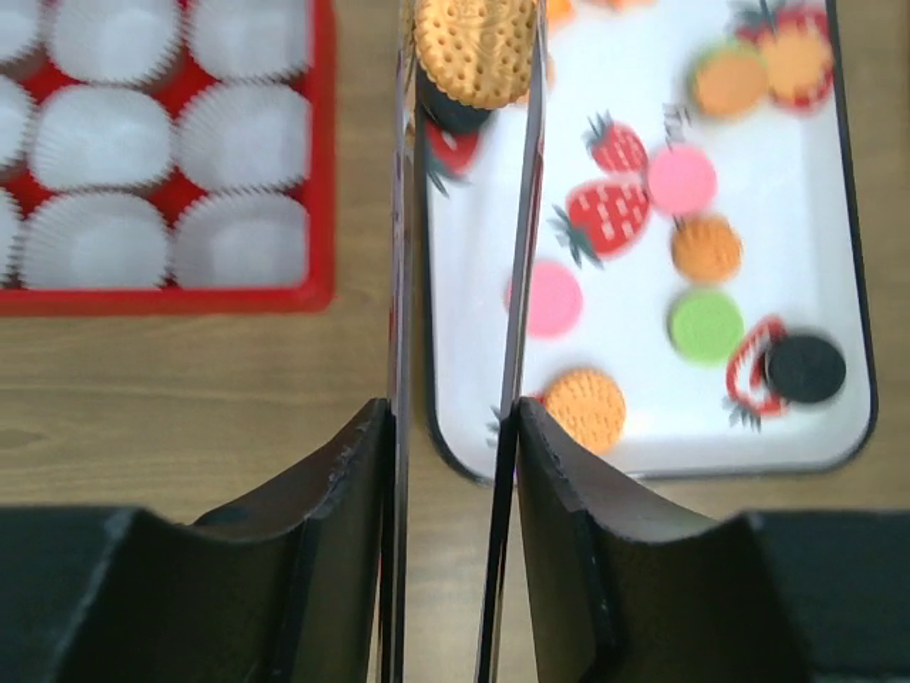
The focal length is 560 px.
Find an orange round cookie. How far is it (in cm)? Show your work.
Pixel: (586, 401)
Edges: (561, 377), (619, 436)
Span in pixels = sqrt((619 - 561)**2 + (436 - 377)**2) = 83 px
Real span ~ 4.7 cm
Depth = focal length * real span / span in pixels = 560 * 4.7 / 83 = 31.7 cm
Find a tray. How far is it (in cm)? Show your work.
Pixel: (700, 420)
Edges: (539, 238), (858, 238)
Span in pixels = 858 - 539 = 319 px
Real span ~ 19.8 cm
Depth = focal length * real span / span in pixels = 560 * 19.8 / 319 = 34.8 cm
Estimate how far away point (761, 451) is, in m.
0.33
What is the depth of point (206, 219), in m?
0.31
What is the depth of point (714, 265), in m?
0.34
